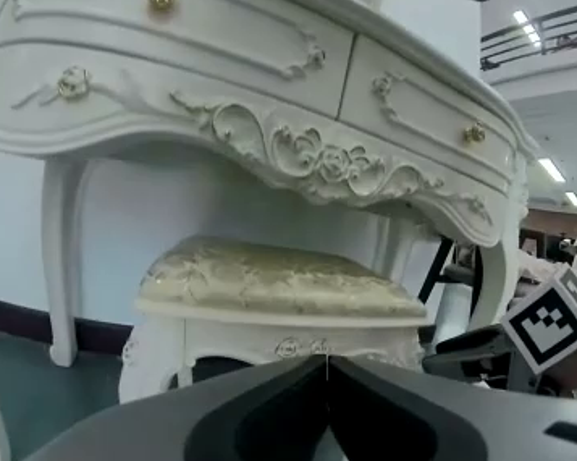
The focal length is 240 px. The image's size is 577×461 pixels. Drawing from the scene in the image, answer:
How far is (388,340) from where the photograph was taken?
291mm

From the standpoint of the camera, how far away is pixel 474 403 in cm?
5.2

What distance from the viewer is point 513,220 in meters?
0.373

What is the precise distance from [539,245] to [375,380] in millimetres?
1074

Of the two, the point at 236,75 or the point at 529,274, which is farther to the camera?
the point at 529,274

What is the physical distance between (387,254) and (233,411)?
30.48 inches

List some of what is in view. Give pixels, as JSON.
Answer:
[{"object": "stool", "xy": [280, 283]}]

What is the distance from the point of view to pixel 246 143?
0.219 m

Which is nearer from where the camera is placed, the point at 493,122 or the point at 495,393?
the point at 495,393

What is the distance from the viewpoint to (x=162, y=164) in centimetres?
53.4

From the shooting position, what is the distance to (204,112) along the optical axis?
20.2cm

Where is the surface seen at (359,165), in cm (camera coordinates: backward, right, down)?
(-25.6, 7.7, -7.2)

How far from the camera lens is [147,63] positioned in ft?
0.574

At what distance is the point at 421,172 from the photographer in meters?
0.277

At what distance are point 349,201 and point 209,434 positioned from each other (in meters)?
0.250

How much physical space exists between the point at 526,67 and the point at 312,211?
3336mm

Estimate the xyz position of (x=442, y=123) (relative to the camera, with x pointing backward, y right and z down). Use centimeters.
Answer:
(-27.4, 20.1, -14.7)

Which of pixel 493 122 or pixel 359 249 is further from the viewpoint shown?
pixel 359 249
